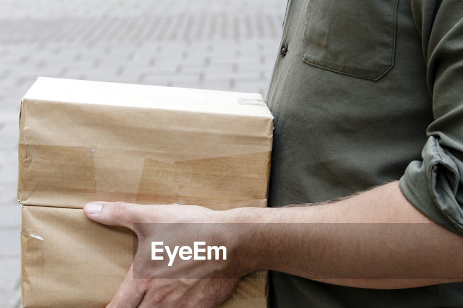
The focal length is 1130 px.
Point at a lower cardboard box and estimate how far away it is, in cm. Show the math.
Pixel: (99, 267)
Endpoints: (23, 249), (267, 306)
Size in pixels = sqrt((267 - 23)^2 + (306 - 249)^2) = 251 px
Actual size: about 24.8 cm
Distance = focal length * actual size / size in pixels = 1130 * 24.8 / 251 = 111.6 cm
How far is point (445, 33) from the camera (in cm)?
93.0
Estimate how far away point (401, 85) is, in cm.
100.5
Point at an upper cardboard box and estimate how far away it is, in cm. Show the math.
Pixel: (141, 145)
Endpoints: (20, 140), (270, 149)
Size in pixels = sqrt((270 - 20)^2 + (149 - 140)^2) = 250 px
Actual size: about 24.2 cm
Distance = focal length * actual size / size in pixels = 1130 * 24.2 / 250 = 109.4 cm
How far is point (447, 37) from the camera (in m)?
0.922
